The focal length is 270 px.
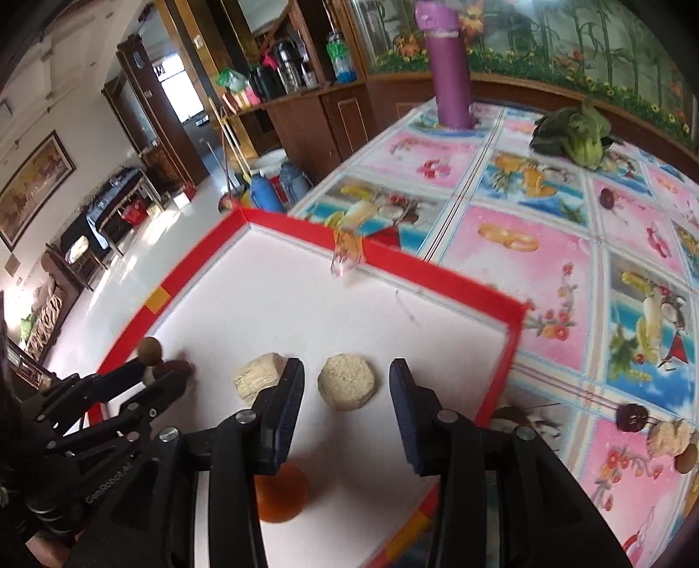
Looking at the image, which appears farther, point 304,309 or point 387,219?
point 387,219

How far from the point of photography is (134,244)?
8.206 ft

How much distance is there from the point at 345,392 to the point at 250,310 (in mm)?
106

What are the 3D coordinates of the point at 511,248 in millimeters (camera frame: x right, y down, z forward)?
(132, -37, 183)

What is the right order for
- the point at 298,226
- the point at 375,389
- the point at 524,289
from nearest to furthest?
1. the point at 375,389
2. the point at 524,289
3. the point at 298,226

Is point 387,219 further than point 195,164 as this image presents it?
No

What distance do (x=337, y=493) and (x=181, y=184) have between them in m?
3.98

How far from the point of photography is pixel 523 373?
0.13 metres

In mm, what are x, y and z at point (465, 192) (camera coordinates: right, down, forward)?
(119, -103, 238)

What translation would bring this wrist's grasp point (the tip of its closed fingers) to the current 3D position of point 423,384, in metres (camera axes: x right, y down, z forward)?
(0.040, 0.012, 0.006)

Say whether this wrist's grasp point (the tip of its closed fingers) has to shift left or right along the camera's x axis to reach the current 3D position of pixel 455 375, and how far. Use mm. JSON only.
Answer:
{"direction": "right", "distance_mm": 58}

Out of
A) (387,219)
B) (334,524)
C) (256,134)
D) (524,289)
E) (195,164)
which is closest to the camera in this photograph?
(334,524)

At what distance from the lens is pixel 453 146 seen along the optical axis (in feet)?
1.00

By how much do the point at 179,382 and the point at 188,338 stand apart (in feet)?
0.19

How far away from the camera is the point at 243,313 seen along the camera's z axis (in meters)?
0.20

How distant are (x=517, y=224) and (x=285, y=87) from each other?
1.65 metres

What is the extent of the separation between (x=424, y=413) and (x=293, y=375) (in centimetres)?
5.4

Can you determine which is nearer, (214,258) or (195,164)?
(214,258)

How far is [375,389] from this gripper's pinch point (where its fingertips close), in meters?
0.02

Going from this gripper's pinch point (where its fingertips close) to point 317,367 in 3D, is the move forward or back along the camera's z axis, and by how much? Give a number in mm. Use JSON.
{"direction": "forward", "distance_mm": 26}

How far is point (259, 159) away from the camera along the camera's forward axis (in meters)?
1.71

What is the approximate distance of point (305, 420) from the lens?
0.14 m

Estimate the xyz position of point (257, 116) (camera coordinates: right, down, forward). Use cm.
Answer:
(-65.5, -131.7, 157.8)

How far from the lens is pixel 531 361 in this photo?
0.13 m

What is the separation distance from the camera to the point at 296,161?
153.5 centimetres

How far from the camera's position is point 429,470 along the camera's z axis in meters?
0.07

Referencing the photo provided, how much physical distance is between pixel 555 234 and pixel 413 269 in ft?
0.48
